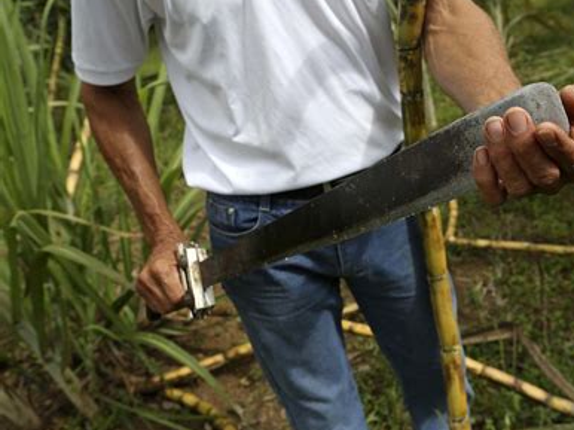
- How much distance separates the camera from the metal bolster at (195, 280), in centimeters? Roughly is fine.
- 155 cm
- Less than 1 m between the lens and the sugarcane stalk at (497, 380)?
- no
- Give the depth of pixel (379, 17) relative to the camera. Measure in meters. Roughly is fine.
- 1.50 m
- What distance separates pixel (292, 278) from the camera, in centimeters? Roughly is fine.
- 158 cm
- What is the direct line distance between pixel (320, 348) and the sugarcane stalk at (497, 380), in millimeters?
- 585 mm
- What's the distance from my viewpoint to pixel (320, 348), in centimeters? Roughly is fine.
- 165 cm
